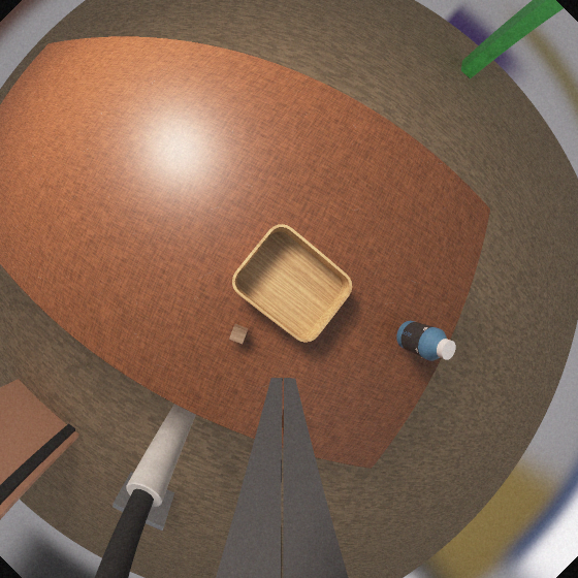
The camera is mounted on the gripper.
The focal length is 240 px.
Input: is the bottle at column 425, row 341 further away than 20 cm from cam
Output: Yes
Input: What distance separates the tray at column 292, row 283 from the bottle at column 425, row 341 (cm)? A rough figure will do.
Output: 23 cm
Input: which is deeper pixel column 83, row 351 or the tray at column 292, row 283
Output: Pixel column 83, row 351
Input: From the camera, how far is the cube at column 238, row 333 (cm)? A rough figure will do.
Output: 35 cm
Input: Is pixel column 163, row 123 more than 60 cm from where the picture was taken?
Output: No
